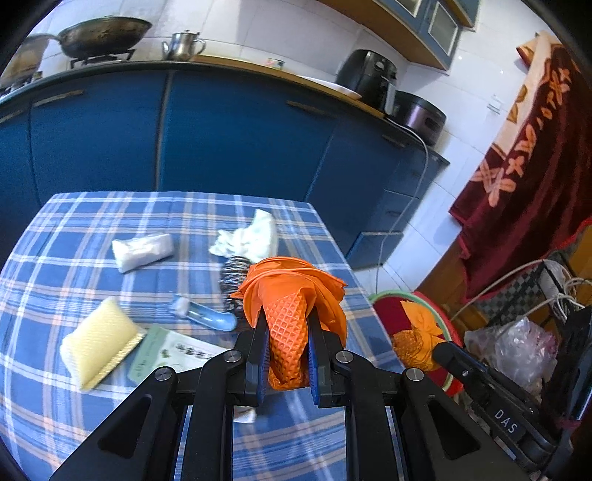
Estimate the distance from the camera to the crumpled orange rubber glove at 292,296. [centimeters]

11 cm

Estimate the distance from the camera to the spot at pixel 343,180. [centimeters]

75 cm

Estimate the distance from the camera to the spot at pixel 339,231. [centimeters]

95 cm

Estimate the distance from the camera to the spot at pixel 258,339. [centimeters]

9 cm

Estimate the distance from the camera to the spot at pixel 366,231. [centimeters]

105 cm

Estimate the distance from the camera to the spot at pixel 476,323. [centimeters]

78 cm

Please compute the straight-line distance between the spot at pixel 339,231 and the crumpled orange rubber glove at 292,296. [centimeters]

87 cm

